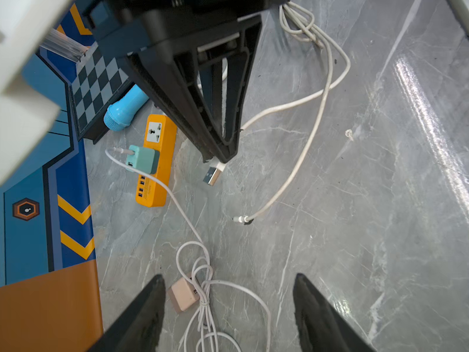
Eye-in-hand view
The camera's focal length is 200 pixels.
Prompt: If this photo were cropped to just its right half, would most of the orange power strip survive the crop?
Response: no

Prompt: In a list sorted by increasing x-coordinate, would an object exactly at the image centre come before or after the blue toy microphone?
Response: after

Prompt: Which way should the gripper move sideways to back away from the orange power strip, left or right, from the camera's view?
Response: right

